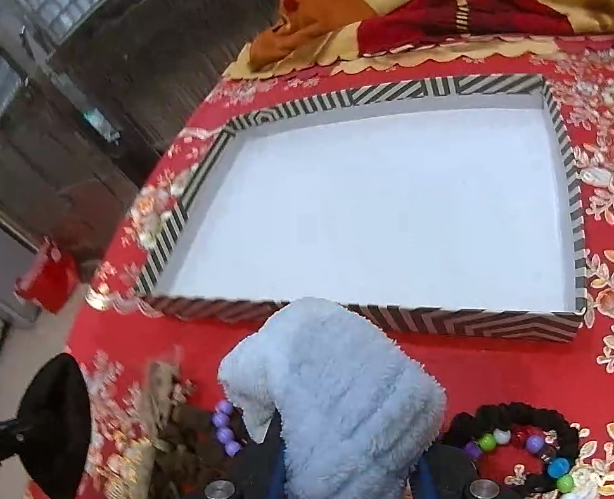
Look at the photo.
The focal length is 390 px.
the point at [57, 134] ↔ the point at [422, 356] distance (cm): 139.5
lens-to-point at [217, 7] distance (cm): 76.0
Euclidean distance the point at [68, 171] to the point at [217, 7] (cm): 103.0
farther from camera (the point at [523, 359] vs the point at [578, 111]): point at [578, 111]
